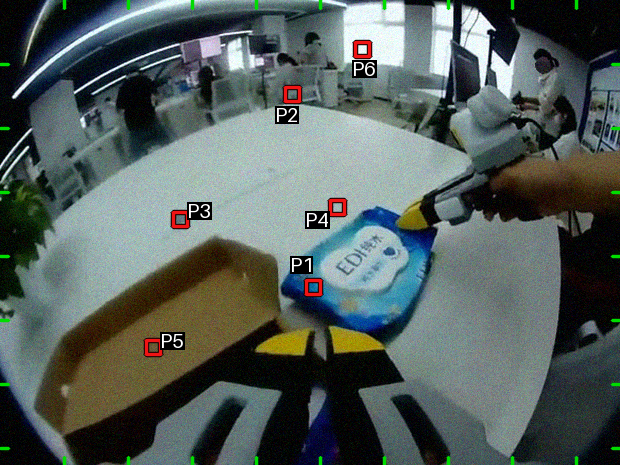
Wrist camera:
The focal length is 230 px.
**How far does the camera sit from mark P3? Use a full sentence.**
Looking through the camera, mark P3 is about 36.3 cm away.

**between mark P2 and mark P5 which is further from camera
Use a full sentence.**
In terms of distance to the camera, between mark P2 and mark P5 the larger belongs to mark P2.

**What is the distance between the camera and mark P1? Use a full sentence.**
Along the camera's viewing axis, mark P1 is 21.0 cm out.

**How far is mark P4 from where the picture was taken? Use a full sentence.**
From the lens, mark P4 is about 35.8 cm away.

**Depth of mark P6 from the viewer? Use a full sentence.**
The image puts mark P6 at a depth of 376.1 cm.

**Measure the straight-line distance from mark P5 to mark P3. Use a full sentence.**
The distance from mark P5 to mark P3 is 24.9 cm.

